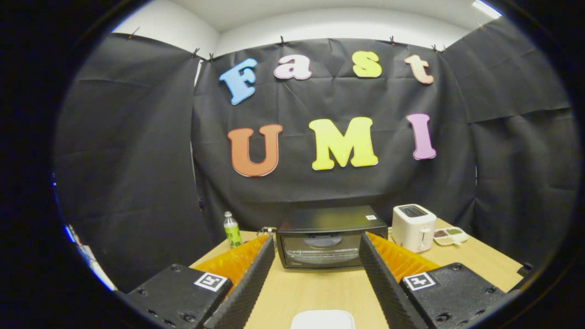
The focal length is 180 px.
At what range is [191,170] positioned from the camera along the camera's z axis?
0.954 metres

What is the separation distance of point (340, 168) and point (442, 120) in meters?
0.788

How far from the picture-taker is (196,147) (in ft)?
3.276

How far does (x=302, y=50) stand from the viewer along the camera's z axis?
3.244 ft

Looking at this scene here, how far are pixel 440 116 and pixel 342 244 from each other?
1063 mm

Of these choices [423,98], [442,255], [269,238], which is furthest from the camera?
[423,98]

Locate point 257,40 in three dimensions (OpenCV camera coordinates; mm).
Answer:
(-353, -1197, 1124)

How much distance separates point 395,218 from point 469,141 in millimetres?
905

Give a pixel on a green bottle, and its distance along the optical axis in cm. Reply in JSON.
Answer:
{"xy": [232, 230], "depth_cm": 67.3}

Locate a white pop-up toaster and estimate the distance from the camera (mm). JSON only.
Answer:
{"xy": [414, 227], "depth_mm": 454}

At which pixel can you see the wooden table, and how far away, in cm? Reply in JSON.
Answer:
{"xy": [314, 293], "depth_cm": 37.3}

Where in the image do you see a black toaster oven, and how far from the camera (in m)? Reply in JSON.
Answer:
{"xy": [324, 237], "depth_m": 0.483}

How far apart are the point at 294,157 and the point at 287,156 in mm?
41

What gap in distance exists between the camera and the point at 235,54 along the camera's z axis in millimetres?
1057

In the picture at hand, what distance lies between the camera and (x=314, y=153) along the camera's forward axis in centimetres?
94.2

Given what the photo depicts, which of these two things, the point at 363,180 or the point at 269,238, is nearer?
the point at 269,238

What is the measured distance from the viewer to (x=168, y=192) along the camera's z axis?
2.523ft

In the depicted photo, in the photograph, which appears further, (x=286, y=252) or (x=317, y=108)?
(x=317, y=108)

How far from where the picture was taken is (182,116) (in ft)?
2.968

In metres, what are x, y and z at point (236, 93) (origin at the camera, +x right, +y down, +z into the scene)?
(-0.380, -0.523, 1.037)

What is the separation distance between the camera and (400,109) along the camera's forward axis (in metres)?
0.874
